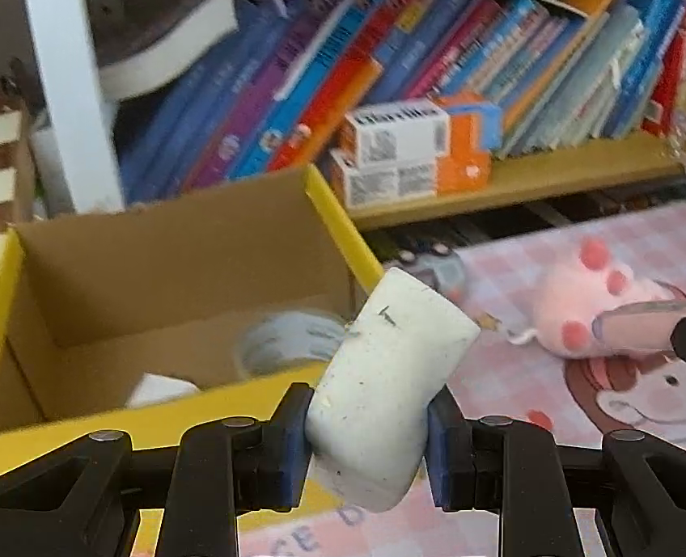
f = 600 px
1. distance from camera to the chunky white block at pixel x=391, y=387?
About 134 millimetres from the camera.
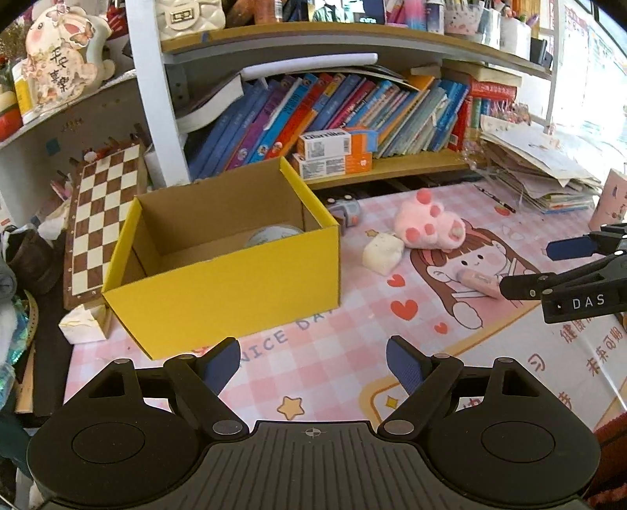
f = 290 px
2. distance from camera to the chessboard at pixel x=102, y=212?
About 368 millimetres from the camera.
